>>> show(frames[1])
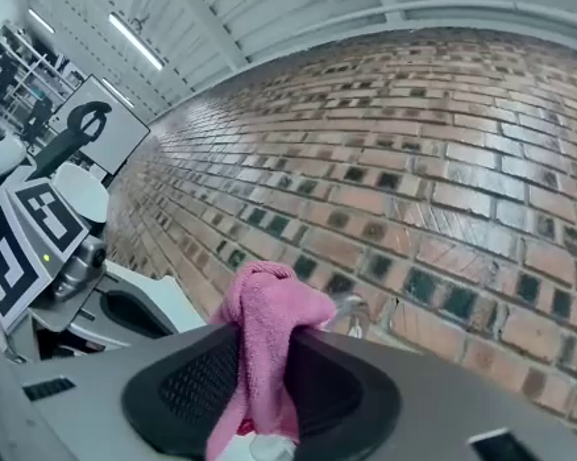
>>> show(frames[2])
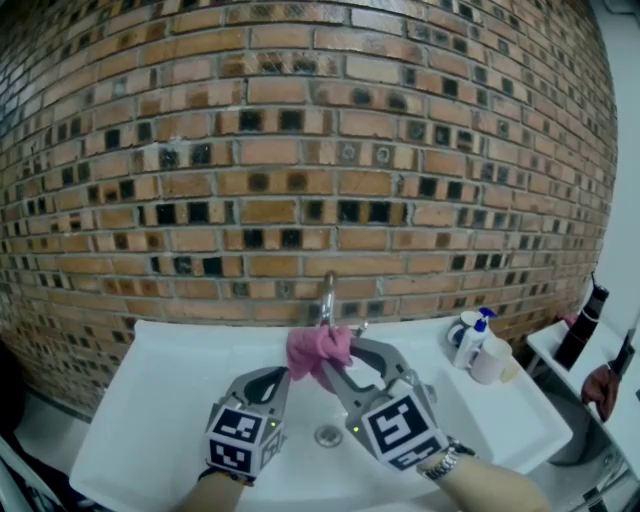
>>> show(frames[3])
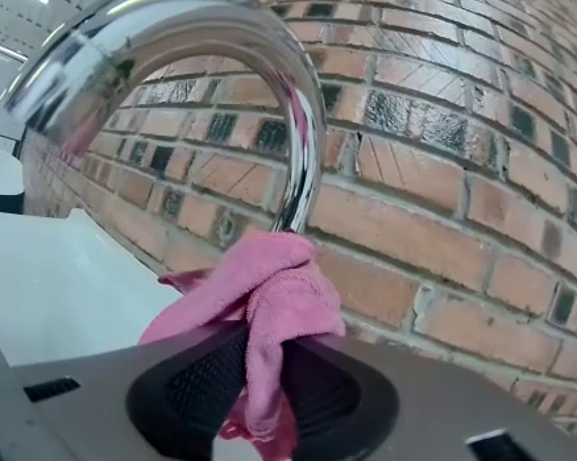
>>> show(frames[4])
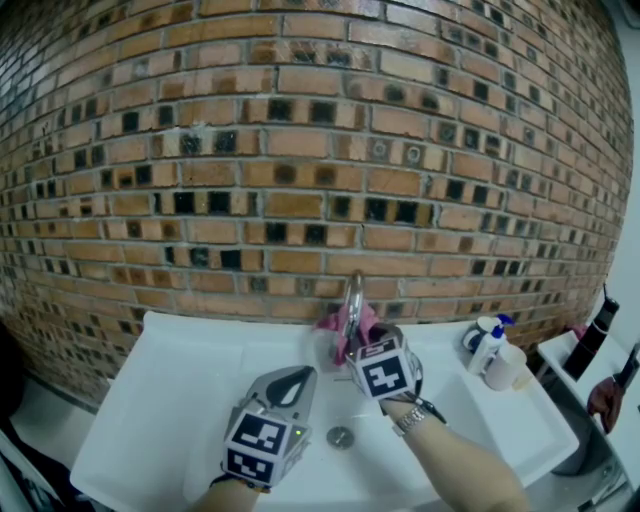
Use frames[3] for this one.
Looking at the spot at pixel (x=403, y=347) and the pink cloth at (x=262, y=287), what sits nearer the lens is the pink cloth at (x=262, y=287).
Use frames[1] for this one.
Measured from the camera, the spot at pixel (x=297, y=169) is 54.1 centimetres away.
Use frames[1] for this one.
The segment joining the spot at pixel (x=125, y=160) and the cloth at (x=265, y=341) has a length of 339.9 centimetres.
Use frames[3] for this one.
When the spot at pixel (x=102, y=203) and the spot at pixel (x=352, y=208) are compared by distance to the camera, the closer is the spot at pixel (x=352, y=208).
